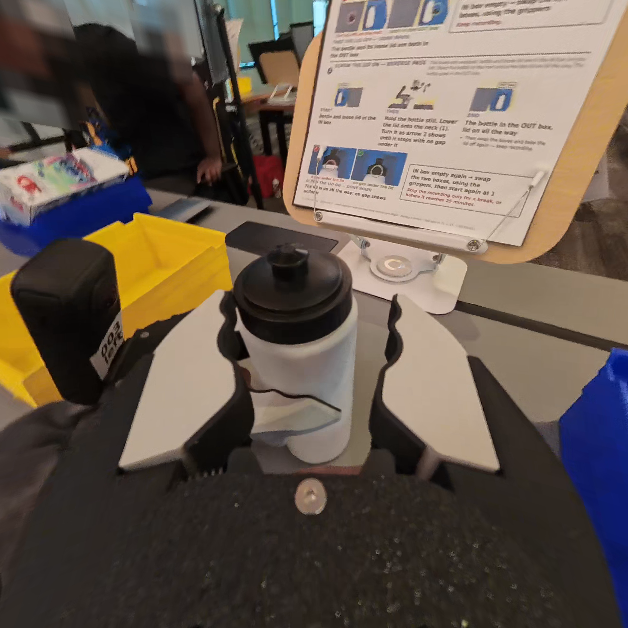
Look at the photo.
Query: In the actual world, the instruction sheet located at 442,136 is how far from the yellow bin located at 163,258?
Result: Approximately 49.3 centimetres.
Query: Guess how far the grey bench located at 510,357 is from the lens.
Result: Approximately 33.6 centimetres.
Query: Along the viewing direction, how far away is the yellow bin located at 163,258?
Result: Approximately 50.9 centimetres.
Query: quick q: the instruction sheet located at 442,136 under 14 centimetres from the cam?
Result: No.
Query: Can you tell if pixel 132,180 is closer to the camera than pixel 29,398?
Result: No.
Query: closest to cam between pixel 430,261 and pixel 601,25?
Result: Pixel 601,25.
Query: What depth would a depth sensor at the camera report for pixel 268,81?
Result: Approximately 232.8 centimetres.
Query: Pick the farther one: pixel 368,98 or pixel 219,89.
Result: Pixel 219,89.
